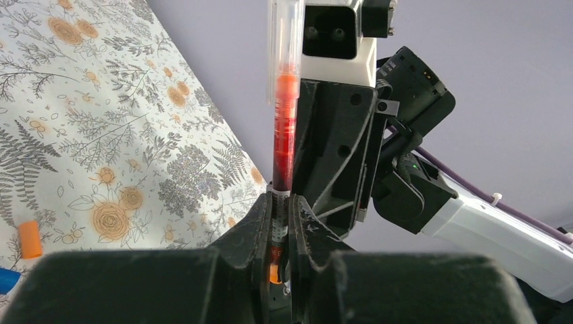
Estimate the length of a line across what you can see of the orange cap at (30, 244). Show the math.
True span: about 3.2 cm
Opposite edges: (27, 221), (33, 258)
Apparent span = sqrt((33 - 27)^2 + (258 - 221)^2) = 37 px
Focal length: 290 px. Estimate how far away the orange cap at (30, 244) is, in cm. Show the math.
Distance from the camera = focal length * true span / apparent span = 290 * 3.2 / 37 = 25.1 cm
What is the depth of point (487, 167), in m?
0.599
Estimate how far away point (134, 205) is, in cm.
35.4
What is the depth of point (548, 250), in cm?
29.2
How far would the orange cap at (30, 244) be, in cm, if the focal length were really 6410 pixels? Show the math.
Distance from the camera = focal length * true span / apparent span = 6410 * 3.2 / 37 = 554.4 cm
